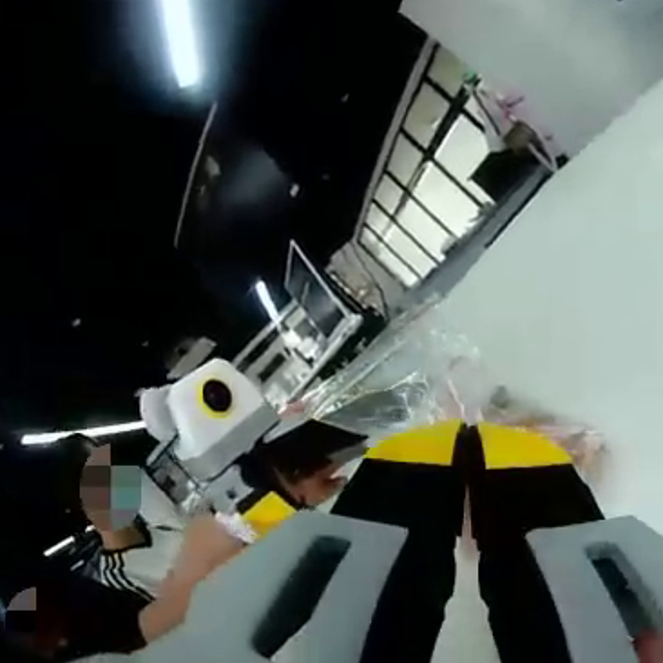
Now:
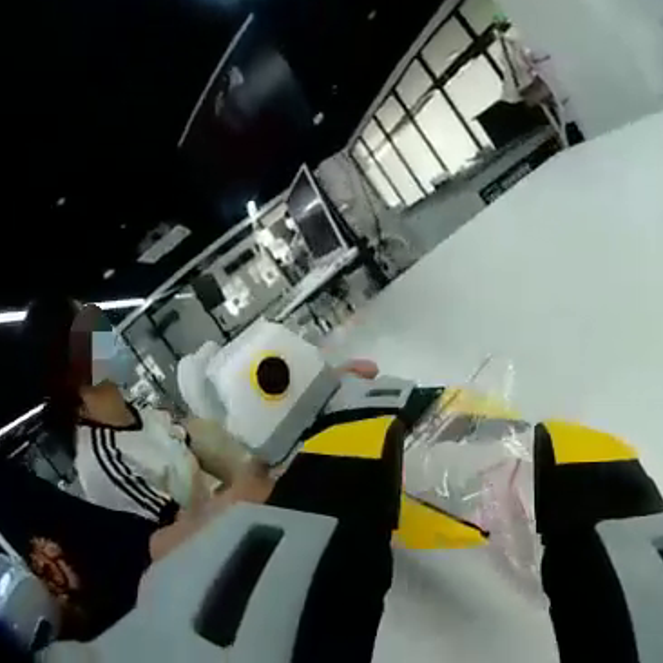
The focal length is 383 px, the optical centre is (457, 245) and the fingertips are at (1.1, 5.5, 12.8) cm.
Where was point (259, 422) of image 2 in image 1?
[204, 435]
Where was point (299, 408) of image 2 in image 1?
[243, 429]
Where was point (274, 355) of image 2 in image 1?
[217, 379]
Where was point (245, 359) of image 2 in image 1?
[192, 381]
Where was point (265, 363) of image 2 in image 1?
[209, 384]
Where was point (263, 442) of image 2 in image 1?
[204, 452]
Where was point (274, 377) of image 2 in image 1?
[218, 398]
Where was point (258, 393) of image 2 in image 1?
[204, 410]
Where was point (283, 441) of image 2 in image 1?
[225, 453]
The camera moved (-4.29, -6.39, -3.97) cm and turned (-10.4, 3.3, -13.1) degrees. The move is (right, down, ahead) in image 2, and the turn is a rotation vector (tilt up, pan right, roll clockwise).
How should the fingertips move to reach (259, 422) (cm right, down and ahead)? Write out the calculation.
In image 1: (204, 435)
Lens distortion: large, but it mostly cancels out here
Corrected for the turn = (204, 435) rotated by (10.4, -3.3, 13.1) degrees = (158, 299)
Shift in y = 299 - 422 = -123 px
Pixels from centre = 299 - 245 = 54 px
Depth = (focal length * move down - pixels from centre * move ahead) / shift = (383 * (-6.39) - 54 * (-3.97)) / (-123) = (-2447.37 - (-214.38)) / (-123) = -2232.99 / (-123) = 18.2 cm
Right of the camera ~ -11.4 cm
Down from the camera ~ 10.2 cm
From the fingertips = (right, down, depth) - fingertips = (-11.4, 10.2, 18.2) - (1.1, 5.5, 12.8) = (-12.5, 4.7, 5.4) cm
If I closed now, would that point be between the fingertips? no
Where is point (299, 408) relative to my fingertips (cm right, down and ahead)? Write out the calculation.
In image 1: (243, 429)
Lens distortion: large, but it mostly cancels out here
Corrected for the turn = (243, 429) rotated by (10.4, -3.3, 13.1) degrees = (198, 302)
Shift in y = 302 - 408 = -106 px
Pixels from centre = 302 - 245 = 57 px
Depth = (focal length * move down - pixels from centre * move ahead) / shift = (383 * (-6.39) - 57 * (-3.97)) / (-106) = (-2447.37 - (-226.29)) / (-106) = -2221.08 / (-106) = 21.0 cm
Right of the camera ~ -9.9 cm
Down from the camera ~ 10.2 cm
From the fingertips = (right, down, depth) - fingertips = (-9.9, 10.2, 21.0) - (1.1, 5.5, 12.8) = (-11.0, 4.7, 8.2) cm
If I closed now, would that point be between the fingertips? no
